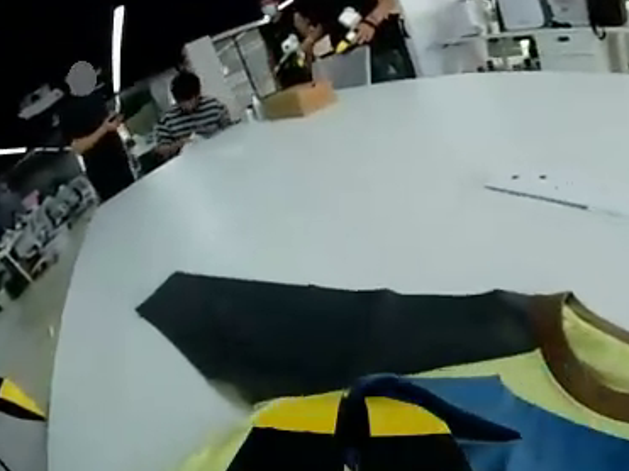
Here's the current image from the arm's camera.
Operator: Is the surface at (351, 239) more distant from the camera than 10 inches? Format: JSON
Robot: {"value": true}
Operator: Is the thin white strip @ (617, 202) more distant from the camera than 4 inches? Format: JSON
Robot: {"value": true}
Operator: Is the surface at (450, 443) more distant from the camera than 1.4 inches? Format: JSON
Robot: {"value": true}
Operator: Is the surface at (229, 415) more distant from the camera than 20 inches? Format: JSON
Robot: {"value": false}
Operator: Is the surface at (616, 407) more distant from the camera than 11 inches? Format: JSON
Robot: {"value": false}
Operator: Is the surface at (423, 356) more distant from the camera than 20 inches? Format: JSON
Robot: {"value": false}
